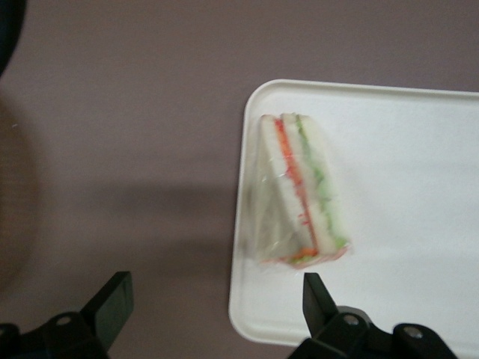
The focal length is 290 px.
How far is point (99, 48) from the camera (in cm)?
29.6
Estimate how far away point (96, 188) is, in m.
0.310
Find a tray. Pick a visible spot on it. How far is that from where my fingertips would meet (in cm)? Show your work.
Where the fingertips would meet: pixel (219, 276), depth ≈ 16.3 cm
Tray: pixel (401, 146), depth ≈ 28.5 cm
Forward = object depth - fingertip depth = 28.5 - 16.3 = 12.2 cm
Right of the fingertips ≈ 17.0 cm
Down from the fingertips ≈ -8.9 cm
Total distance = √(forward² + right² + down²) = √(12.2² + 17.0² + (-8.9)²) = 22.7 cm
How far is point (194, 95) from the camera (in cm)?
29.4
